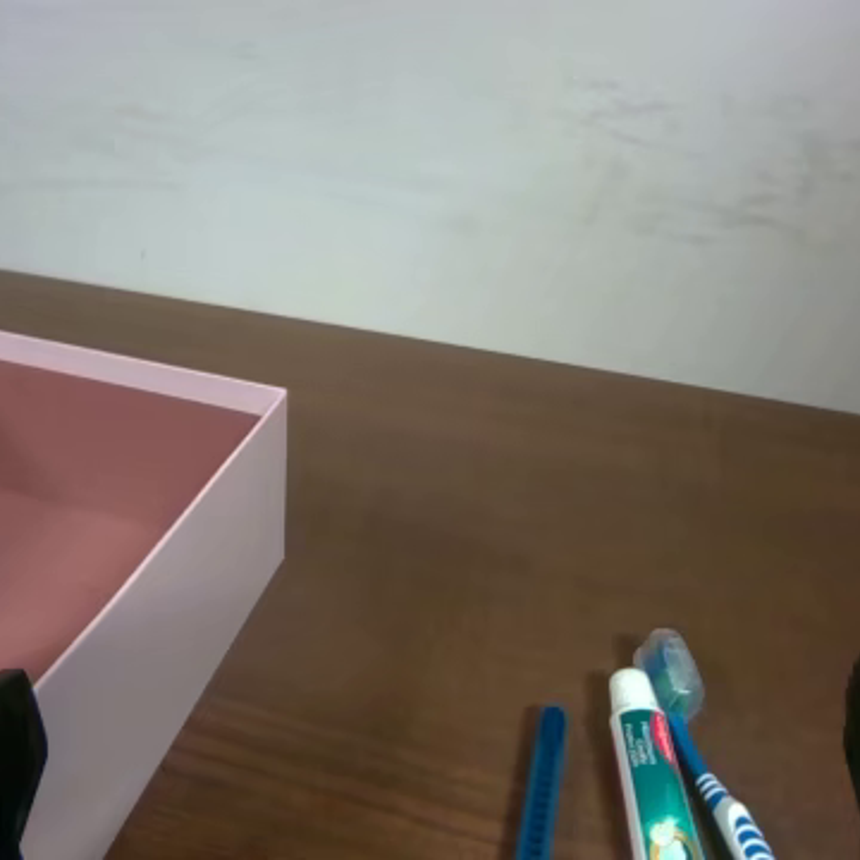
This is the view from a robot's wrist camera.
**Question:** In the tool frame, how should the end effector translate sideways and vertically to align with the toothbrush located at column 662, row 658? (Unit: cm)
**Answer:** It's 10.1 centimeters right and 14.6 centimeters down in the gripper's frame.

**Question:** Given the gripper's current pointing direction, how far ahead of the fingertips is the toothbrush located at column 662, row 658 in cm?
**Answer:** Still 17.8 centimeters.

